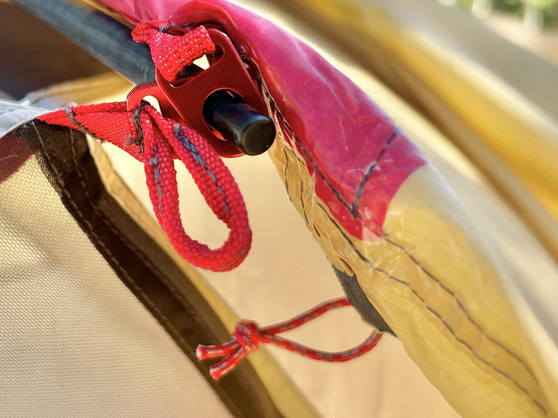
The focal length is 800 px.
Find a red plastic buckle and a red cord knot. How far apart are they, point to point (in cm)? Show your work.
Red plastic buckle: pixel (200, 89), depth ≈ 16.8 cm
Red cord knot: pixel (268, 336), depth ≈ 19.1 cm
Offset across the image ≈ 6.0 cm
Depth offset = 19.1 - 16.8 = 2.3 cm
Distance = sqrt(offset across the image^2 + depth offset^2) = sqrt(6.0^2 + 2.3^2) = 6.4 cm
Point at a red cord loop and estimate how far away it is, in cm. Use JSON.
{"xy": [162, 174], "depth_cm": 16.8}
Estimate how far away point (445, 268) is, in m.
0.152
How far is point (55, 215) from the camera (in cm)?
20.1
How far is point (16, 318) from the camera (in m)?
0.188
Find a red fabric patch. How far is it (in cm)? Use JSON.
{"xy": [299, 99], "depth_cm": 16.1}
